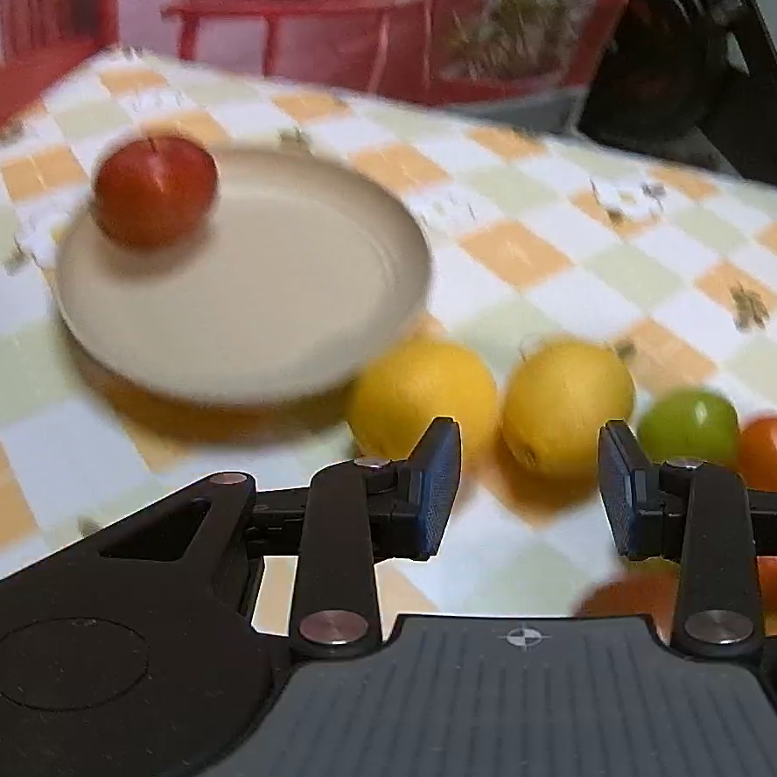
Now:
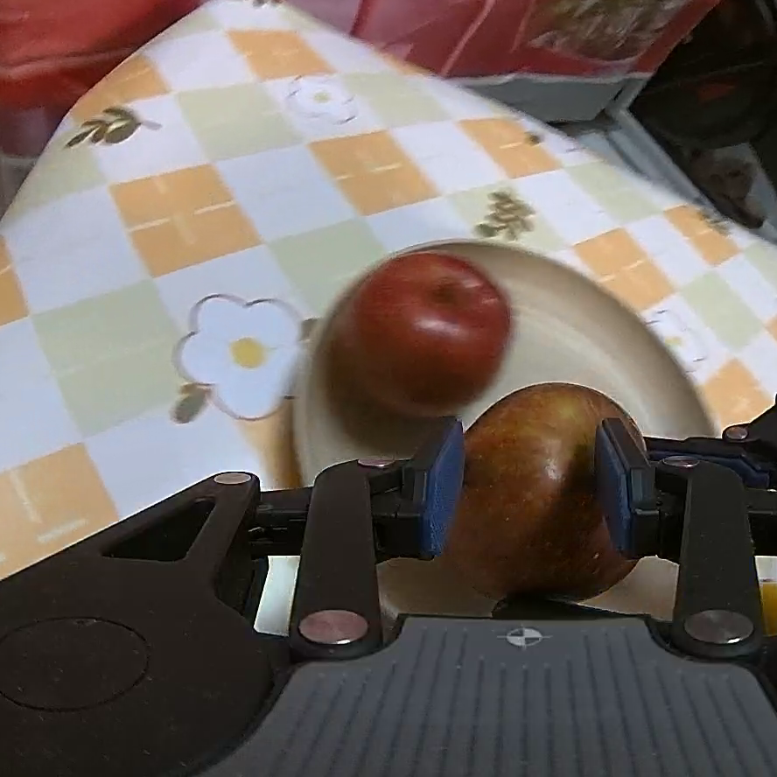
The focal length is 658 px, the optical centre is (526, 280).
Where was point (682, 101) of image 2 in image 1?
[624, 106]
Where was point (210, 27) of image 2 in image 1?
[87, 76]
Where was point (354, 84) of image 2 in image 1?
[188, 89]
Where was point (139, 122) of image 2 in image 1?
[27, 132]
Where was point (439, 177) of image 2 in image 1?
[238, 130]
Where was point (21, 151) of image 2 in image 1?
hidden
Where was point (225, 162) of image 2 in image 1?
[78, 143]
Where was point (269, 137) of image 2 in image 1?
[113, 126]
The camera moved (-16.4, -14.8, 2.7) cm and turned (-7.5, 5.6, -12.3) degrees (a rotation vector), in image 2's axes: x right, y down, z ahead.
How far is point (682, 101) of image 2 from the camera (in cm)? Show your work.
In image 1: (624, 106)
Lens distortion: too large to triangulate
Estimated depth ~ 143.4 cm
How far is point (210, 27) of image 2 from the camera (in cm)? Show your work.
In image 1: (87, 76)
Lens distortion: too large to triangulate
Estimated depth ~ 34.8 cm
